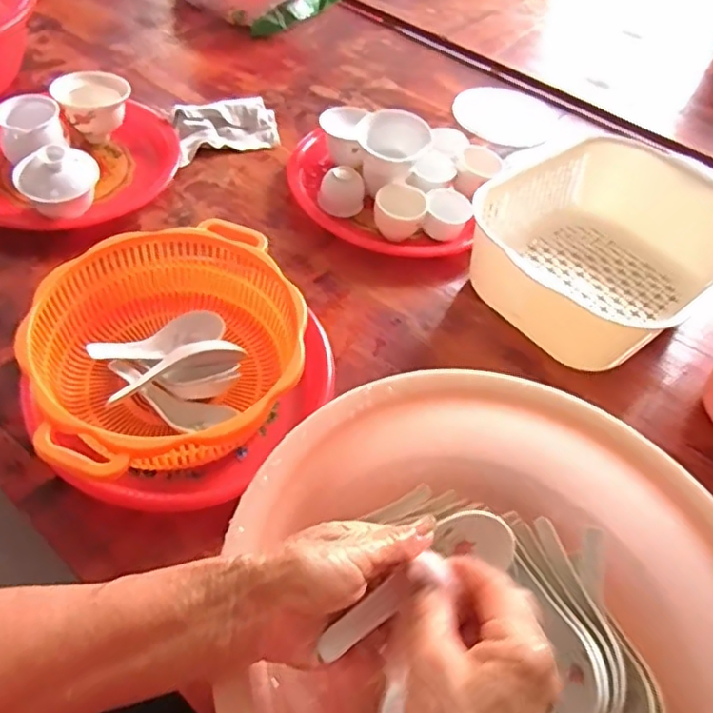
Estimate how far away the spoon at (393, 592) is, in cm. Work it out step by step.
Edge pixels: (317, 642), (515, 538)
Physical size across the line of sight ≈ 12.5 cm
Size in the image = √((515 − 317)² + (642 − 538)²) = 224 px
Focal length ≈ 630 px
Depth = focal length × physical size ÷ size in the image = 630 × 12.5 ÷ 224 = 35.2 cm
